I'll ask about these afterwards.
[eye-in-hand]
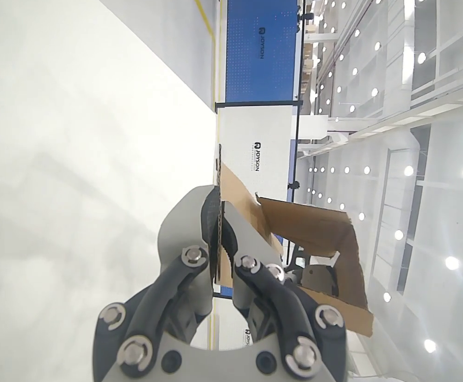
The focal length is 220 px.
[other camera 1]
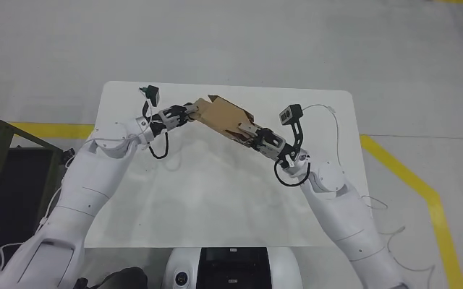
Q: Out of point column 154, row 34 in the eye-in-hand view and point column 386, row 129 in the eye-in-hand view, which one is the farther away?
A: point column 386, row 129 in the eye-in-hand view
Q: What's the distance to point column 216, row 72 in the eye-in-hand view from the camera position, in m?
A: 3.16 m
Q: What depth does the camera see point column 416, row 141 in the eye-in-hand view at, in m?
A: 4.46 m
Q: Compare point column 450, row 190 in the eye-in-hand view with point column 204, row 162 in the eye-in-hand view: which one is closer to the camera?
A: point column 204, row 162 in the eye-in-hand view
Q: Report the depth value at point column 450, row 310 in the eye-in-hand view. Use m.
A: 3.56 m
